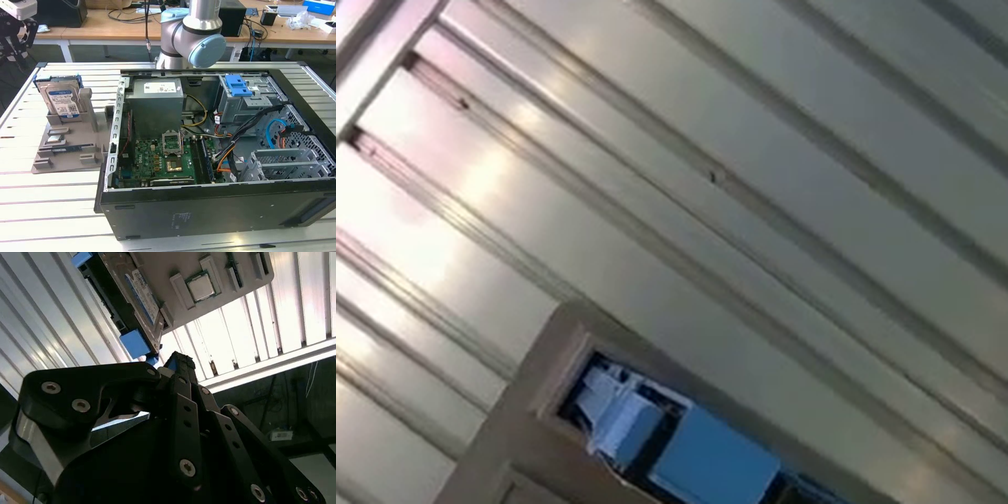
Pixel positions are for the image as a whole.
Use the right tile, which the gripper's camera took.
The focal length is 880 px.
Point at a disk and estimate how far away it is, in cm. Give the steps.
Location: (717, 472)
Opposite edges: (669, 442), (760, 499)
Size in the image = √((760 - 669)² + (499 - 442)²) = 107 px
Actual size ≈ 2.6 cm
Distance from the camera = focal length × actual size / size in the image = 880 × 2.6 / 107 = 21.4 cm
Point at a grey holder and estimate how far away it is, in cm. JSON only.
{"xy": [532, 482], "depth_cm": 34.7}
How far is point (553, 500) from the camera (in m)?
0.347
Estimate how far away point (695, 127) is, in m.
0.374
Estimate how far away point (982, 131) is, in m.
0.377
